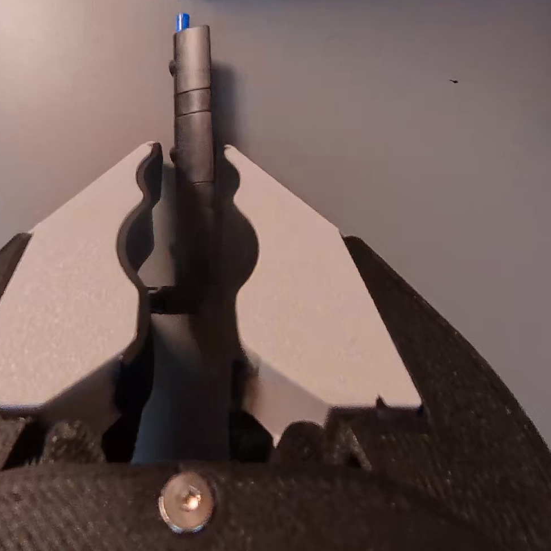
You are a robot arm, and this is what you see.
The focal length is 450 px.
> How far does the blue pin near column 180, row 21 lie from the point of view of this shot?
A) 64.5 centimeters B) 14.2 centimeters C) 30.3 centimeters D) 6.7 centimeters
B
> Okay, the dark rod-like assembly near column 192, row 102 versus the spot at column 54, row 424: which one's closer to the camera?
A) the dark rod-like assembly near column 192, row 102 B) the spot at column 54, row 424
B
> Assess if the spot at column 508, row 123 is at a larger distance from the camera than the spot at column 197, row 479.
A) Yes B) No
A
